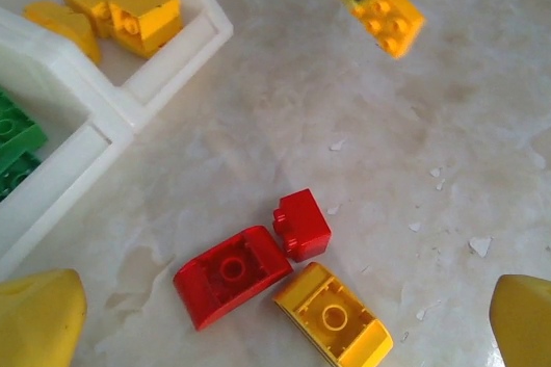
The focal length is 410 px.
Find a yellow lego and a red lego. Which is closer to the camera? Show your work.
Yellow lego: at (355, 341), depth ≈ 20.6 cm
Red lego: at (241, 266), depth ≈ 22.9 cm
Depths: 20.6 < 22.9
Answer: yellow lego
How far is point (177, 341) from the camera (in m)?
0.224
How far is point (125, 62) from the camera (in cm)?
33.6
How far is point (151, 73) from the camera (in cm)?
27.6
